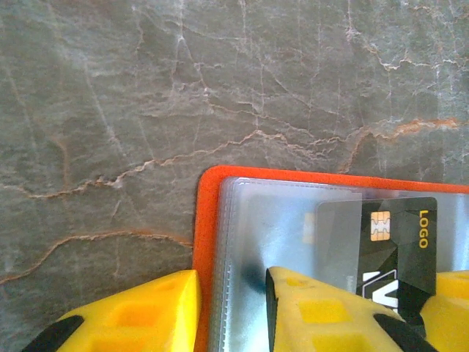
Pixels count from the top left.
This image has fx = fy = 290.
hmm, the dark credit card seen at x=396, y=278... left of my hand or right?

right

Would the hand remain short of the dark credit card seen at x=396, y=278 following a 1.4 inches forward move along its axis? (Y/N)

N

